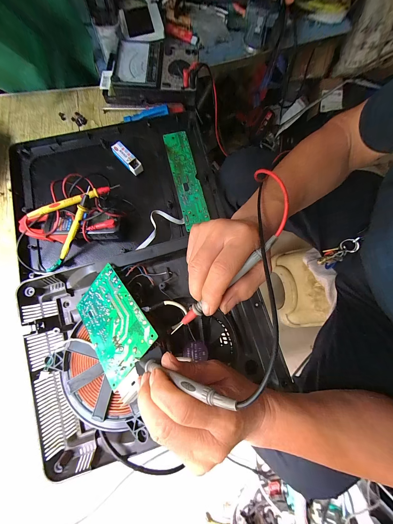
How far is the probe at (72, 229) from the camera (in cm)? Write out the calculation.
Edges: (88, 194), (53, 272)
True size ≈ 13.8 cm
Apparent size = √((88 − 53)² + (272 − 194)²) = 85 px
Focal length ≈ 200 px
Depth = focal length × true size / apparent size = 200 × 13.8 / 85 = 32.5 cm
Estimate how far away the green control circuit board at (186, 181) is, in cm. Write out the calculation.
Edges: (173, 132), (198, 223)
True size ≈ 17.6 cm
Apparent size = √((198 − 173)² + (223 − 132)²) = 94 px
Depth = focal length × true size / apparent size = 200 × 17.6 / 94 = 37.4 cm
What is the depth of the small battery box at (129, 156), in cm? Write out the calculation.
Edges: (113, 144), (141, 173)
True size ≈ 7.6 cm
Apparent size = √((141 − 113)² + (173 − 144)²) = 40 px
Depth = focal length × true size / apparent size = 200 × 7.6 / 40 = 38.0 cm
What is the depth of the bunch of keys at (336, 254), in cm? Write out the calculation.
Edges: (320, 264), (360, 237)
True size ≈ 11.1 cm
Apparent size = √((360 − 320)² + (264 − 237)²) = 48 px
Depth = focal length × true size / apparent size = 200 × 11.1 / 48 = 46.2 cm
